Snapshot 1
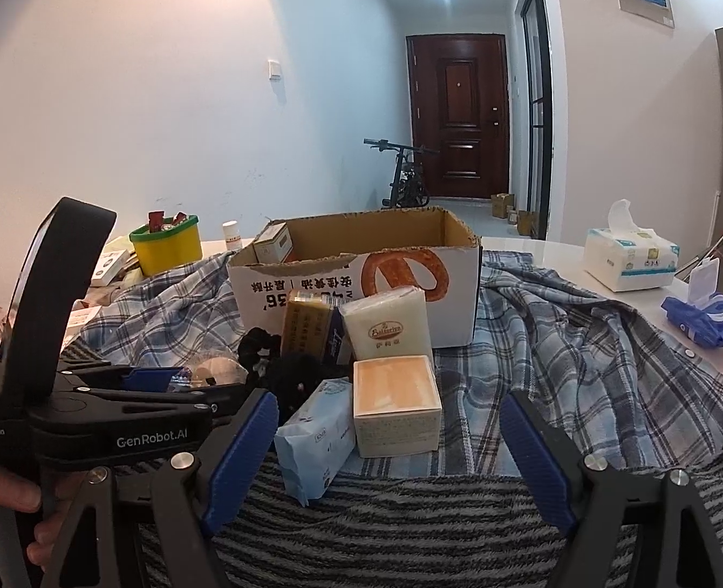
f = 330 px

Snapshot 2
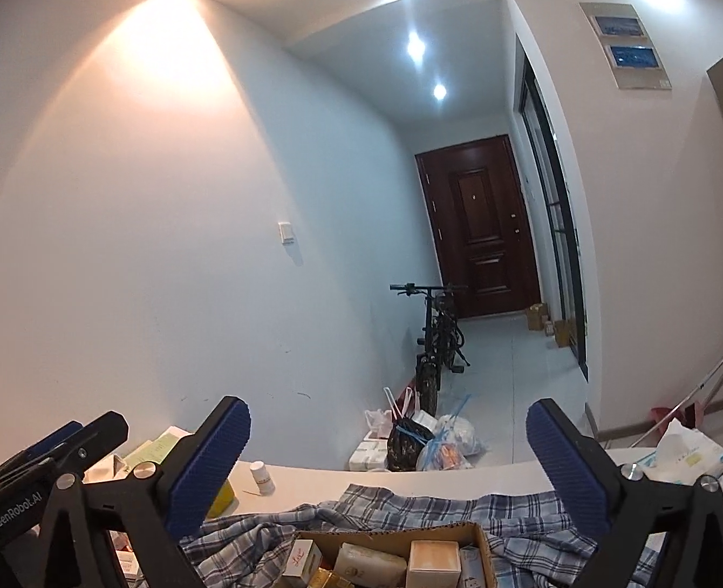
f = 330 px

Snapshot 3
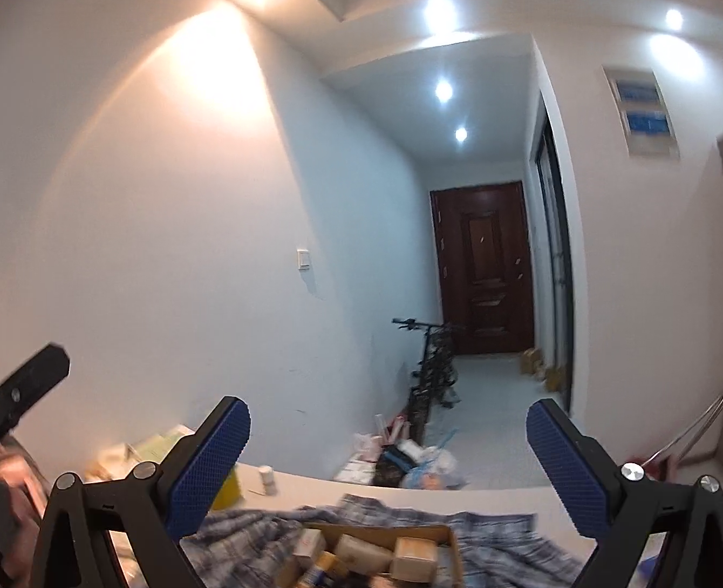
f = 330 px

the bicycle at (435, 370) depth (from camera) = 240.6 centimetres
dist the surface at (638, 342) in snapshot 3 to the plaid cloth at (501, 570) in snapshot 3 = 135.9 centimetres
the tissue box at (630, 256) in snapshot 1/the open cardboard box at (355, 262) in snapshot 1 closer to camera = the open cardboard box
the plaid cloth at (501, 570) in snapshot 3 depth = 30.6 centimetres
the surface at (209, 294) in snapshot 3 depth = 101.8 centimetres
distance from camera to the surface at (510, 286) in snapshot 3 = 384.3 centimetres
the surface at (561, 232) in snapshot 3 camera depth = 213.1 centimetres
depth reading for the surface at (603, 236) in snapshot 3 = 117.2 centimetres
